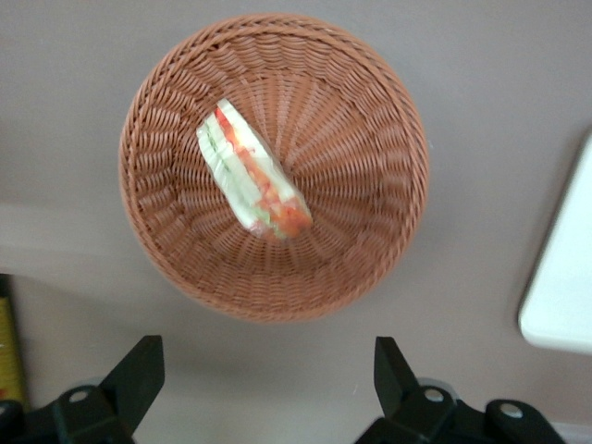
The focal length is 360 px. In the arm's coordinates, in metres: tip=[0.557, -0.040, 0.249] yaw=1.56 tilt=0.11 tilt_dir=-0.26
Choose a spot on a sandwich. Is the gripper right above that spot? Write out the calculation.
Sandwich: pixel (254, 177)
Going straight down, the gripper lands at: (288, 238)
Error right in the picture ≈ -0.027 m
Error up in the picture ≈ 0.054 m
Picture right, in the arm's axes = (cos(yaw), sin(yaw)) = (cos(1.56), sin(1.56)) = (0.011, 1.000)
Picture up, in the arm's axes = (-sin(yaw), cos(yaw)) = (-1.000, 0.011)
Move = error right × picture right + error up × picture up = -0.027 × (0.011, 1.000) + 0.054 × (-1.000, 0.011) = (-0.054, -0.026) m
New position = tip + move = (0.557, -0.040) + (-0.054, -0.026) = (0.503, -0.066) m
Distance to move = √((-0.054)² + (-0.026)²) = 0.060 m
Lined up (within 0.02 m)? 0.060 ≥ 0.02, so no
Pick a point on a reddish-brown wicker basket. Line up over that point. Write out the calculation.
Reddish-brown wicker basket: pixel (370, 139)
Going straight down, the gripper lands at: (288, 238)
Error right in the picture ≈ 0.081 m
Error up in the picture ≈ 0.081 m
Picture right, in the arm's axes = (cos(yaw), sin(yaw)) = (cos(1.56), sin(1.56)) = (0.011, 1.000)
Picture up, in the arm's axes = (-sin(yaw), cos(yaw)) = (-1.000, 0.011)
Move = error right × picture right + error up × picture up = 0.081 × (0.011, 1.000) + 0.081 × (-1.000, 0.011) = (-0.080, 0.082) m
New position = tip + move = (0.557, -0.040) + (-0.080, 0.082) = (0.477, 0.042) m
Distance to move = √((-0.080)² + 0.082²) = 0.115 m
Already lined up (within 0.02 m)? 0.115 ≥ 0.02, so no
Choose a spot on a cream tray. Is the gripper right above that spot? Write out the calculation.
Cream tray: pixel (564, 278)
Going straight down, the gripper lands at: (288, 238)
Error right in the picture ≈ 0.321 m
Error up in the picture ≈ -0.081 m
Picture right, in the arm's axes = (cos(yaw), sin(yaw)) = (cos(1.56), sin(1.56)) = (0.011, 1.000)
Picture up, in the arm's axes = (-sin(yaw), cos(yaw)) = (-1.000, 0.011)
Move = error right × picture right + error up × picture up = 0.321 × (0.011, 1.000) + (-0.081) × (-1.000, 0.011) = (0.085, 0.320) m
New position = tip + move = (0.557, -0.040) + (0.085, 0.320) = (0.642, 0.280) m
Distance to move = √(0.085² + 0.320²) = 0.331 m
Lined up (within 0.02 m)? 0.331 ≥ 0.02, so no
